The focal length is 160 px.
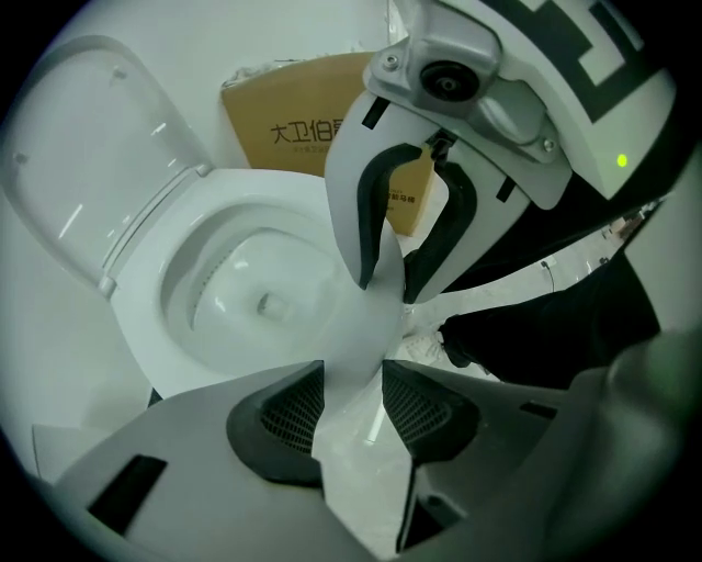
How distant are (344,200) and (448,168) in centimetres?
5.5

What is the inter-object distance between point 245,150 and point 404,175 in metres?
0.706

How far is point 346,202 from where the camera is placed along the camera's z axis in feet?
0.282

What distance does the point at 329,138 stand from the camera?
0.456 m

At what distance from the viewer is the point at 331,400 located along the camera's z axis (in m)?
0.094

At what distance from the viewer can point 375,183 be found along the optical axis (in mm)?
80

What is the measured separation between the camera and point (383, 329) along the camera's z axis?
0.109m

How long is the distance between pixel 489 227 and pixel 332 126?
1.943ft

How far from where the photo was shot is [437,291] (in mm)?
106

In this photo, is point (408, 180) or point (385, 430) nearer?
point (385, 430)

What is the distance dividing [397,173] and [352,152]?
55.7cm

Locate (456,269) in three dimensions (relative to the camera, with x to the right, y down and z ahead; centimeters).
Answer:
(6.3, -0.7, 9.1)

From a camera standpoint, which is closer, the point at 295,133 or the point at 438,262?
the point at 438,262

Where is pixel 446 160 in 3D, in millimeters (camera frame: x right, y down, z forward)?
(45, -57, 62)

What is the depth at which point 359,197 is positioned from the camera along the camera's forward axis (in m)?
0.082

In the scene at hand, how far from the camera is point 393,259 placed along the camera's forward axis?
0.138 metres

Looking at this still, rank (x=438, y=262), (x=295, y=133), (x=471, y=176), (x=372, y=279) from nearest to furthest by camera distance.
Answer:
(x=471, y=176)
(x=438, y=262)
(x=372, y=279)
(x=295, y=133)
